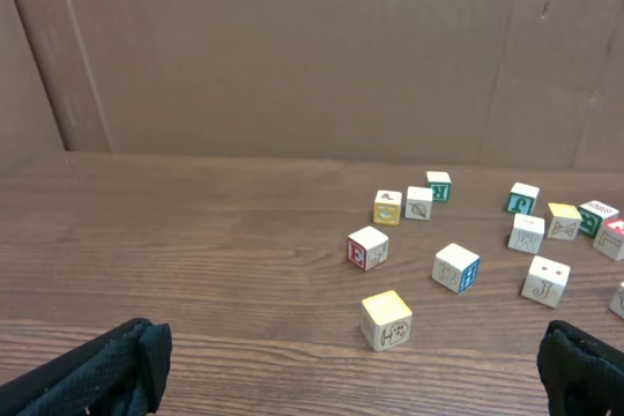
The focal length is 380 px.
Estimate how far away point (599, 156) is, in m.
0.587
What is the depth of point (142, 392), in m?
0.087
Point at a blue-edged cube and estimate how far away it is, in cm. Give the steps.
Location: (457, 261)
Edge pixels: (436, 258), (475, 278)
Span in pixels = √((475 − 436)² + (278 − 258)²) = 44 px
Physical span ≈ 4.2 cm
Depth = focal length × physical span / span in pixels = 380 × 4.2 / 44 = 36.3 cm
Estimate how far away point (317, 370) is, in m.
0.277
